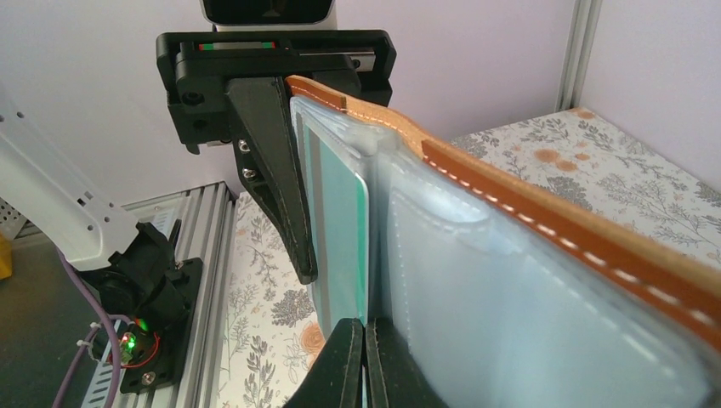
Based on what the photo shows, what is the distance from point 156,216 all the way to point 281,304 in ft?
1.191

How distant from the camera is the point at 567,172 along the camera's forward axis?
0.589m

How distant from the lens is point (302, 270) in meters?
0.136

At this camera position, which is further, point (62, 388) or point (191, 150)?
point (62, 388)

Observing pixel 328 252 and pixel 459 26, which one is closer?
pixel 328 252

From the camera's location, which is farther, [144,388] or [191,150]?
[144,388]

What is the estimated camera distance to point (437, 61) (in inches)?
25.91

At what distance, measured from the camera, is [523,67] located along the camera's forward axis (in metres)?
0.695

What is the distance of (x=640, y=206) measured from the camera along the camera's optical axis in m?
0.509

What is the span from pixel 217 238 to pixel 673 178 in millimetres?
723

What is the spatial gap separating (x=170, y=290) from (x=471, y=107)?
2.022ft

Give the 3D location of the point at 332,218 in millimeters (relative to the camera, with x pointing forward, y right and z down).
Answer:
(111, -9, 3)

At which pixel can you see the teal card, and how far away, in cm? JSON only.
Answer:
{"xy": [340, 229], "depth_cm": 10.6}

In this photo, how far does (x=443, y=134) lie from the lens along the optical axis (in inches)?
29.84

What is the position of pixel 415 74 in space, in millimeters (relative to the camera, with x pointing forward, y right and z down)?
(666, 97, -243)

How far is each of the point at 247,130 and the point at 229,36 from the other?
0.048m

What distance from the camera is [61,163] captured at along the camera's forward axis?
347 mm

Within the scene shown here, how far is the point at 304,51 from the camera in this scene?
0.160 metres
